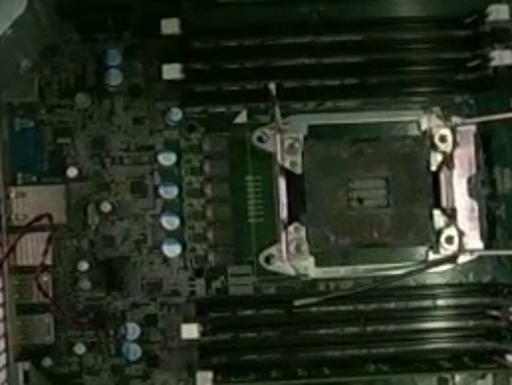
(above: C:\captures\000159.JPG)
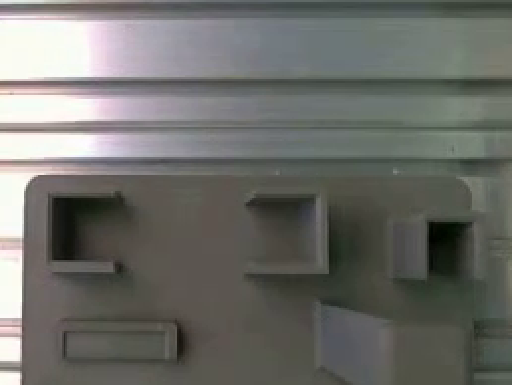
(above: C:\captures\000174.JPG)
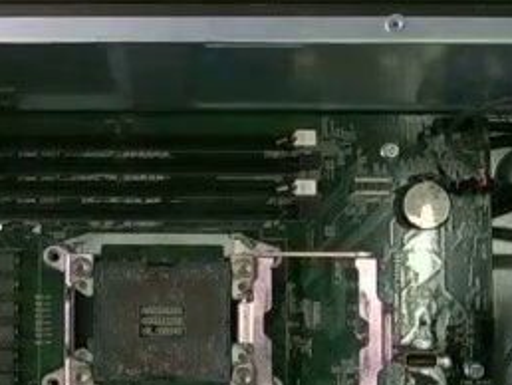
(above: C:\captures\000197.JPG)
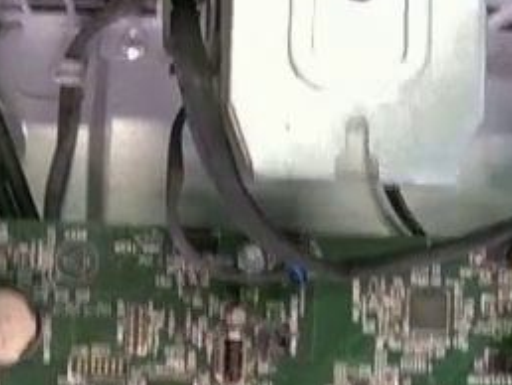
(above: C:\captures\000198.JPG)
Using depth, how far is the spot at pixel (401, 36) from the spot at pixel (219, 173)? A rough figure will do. ~4cm
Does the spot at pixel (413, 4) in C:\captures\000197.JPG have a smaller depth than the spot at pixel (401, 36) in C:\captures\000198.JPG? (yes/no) no
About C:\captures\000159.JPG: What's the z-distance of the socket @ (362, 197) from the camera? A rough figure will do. ~37cm
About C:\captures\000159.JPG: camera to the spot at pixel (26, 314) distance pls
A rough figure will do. ~33cm
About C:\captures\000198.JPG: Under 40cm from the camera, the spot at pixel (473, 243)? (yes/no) yes
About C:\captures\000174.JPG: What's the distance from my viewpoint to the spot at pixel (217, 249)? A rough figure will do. ~38cm
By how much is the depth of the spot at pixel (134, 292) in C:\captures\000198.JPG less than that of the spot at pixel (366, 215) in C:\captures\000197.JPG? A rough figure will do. 13cm
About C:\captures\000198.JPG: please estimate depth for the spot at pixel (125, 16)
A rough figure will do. ~23cm
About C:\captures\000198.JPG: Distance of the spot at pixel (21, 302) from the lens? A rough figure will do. ~21cm
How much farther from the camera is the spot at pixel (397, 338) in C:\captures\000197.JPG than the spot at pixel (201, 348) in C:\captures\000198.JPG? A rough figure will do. 12cm
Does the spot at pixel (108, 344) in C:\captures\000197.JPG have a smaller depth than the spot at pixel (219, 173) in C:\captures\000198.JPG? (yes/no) no
